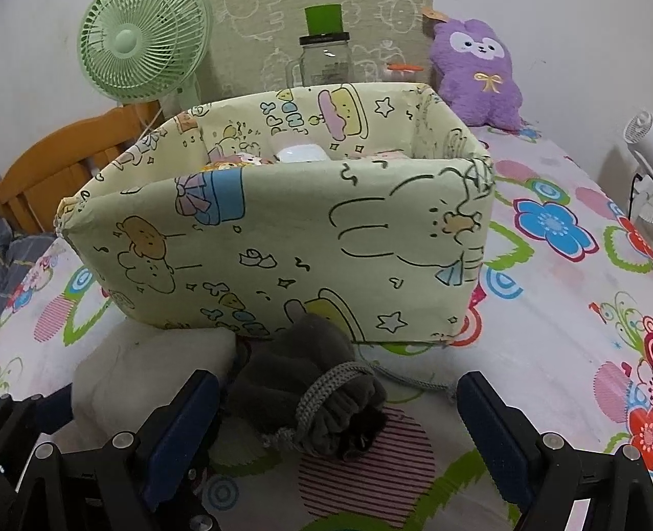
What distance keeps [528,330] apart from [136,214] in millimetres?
196

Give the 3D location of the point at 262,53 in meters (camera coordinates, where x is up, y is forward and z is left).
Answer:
(0.394, 0.480, 0.120)

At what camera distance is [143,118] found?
523 millimetres

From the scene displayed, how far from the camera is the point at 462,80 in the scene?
14.44 inches

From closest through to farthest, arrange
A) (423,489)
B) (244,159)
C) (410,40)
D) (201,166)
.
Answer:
(423,489), (244,159), (201,166), (410,40)

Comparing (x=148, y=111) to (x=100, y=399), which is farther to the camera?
(x=148, y=111)

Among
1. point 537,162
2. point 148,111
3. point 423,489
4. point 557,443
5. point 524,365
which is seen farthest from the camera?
point 148,111

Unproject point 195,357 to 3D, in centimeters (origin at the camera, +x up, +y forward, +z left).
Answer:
(-4.1, 13.1, 6.1)

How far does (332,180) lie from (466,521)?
136mm

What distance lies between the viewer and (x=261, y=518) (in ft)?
0.32

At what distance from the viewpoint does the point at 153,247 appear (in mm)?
119

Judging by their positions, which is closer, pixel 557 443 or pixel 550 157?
pixel 557 443

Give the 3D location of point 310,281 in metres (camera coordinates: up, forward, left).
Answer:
(-0.006, 0.124, 0.006)

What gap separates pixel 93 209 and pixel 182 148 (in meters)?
0.13

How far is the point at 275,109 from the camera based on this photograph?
21.3 centimetres

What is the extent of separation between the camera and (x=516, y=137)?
1.187 feet

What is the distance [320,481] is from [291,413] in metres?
0.04

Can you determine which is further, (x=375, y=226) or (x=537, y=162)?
(x=537, y=162)

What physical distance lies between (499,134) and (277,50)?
40.4cm

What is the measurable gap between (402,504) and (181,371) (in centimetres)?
11.0

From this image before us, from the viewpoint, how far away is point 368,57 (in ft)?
1.54

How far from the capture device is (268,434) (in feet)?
0.34

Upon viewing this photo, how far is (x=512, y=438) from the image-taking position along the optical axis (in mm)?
65
